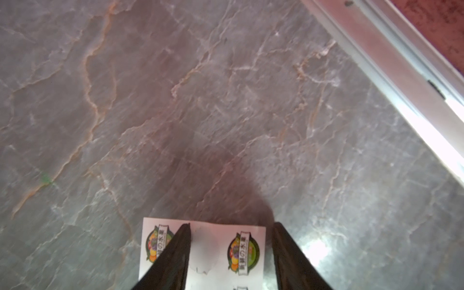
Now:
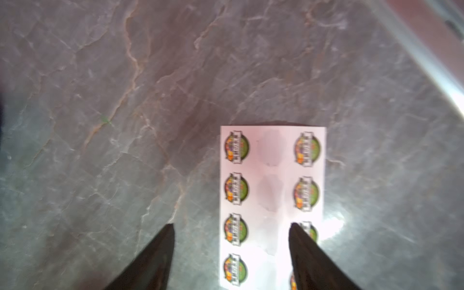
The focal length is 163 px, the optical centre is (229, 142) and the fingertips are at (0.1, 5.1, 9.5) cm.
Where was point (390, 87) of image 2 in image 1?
[389, 150]
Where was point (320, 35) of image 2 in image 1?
[314, 91]
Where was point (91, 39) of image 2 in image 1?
[38, 77]
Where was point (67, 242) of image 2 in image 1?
out of view
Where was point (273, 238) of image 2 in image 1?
out of view
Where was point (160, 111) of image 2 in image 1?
[124, 171]
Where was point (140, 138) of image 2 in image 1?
[94, 205]
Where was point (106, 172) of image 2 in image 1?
[41, 252]
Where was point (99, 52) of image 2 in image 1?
[47, 93]
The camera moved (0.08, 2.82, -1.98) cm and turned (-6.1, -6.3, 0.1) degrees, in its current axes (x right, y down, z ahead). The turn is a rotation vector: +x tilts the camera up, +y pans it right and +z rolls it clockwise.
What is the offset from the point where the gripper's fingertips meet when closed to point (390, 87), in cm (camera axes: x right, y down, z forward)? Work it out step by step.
Match in image 1: (389, 150)
Lens distortion: small, but non-square pixels can throw off triangulation
Depth by eye ~ 10.7 cm
Right of the camera ~ 10.7 cm
Down from the camera ~ -3.4 cm
Offset = (right, down, depth) - fingertips = (10.7, -3.4, 10.7) - (0.1, 5.1, 9.5) = (10.6, -8.5, 1.2) cm
Between the fingers? no
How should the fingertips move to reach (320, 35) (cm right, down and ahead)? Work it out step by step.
Match in image 1: (314, 91)
Lens distortion: small, but non-square pixels can throw off triangulation
Depth by eye ~ 11.1 cm
Right of the camera ~ 6.3 cm
Down from the camera ~ -6.8 cm
Offset = (right, down, depth) - fingertips = (6.3, -6.8, 11.1) - (0.1, 5.1, 9.5) = (6.2, -11.9, 1.6) cm
Between the fingers? no
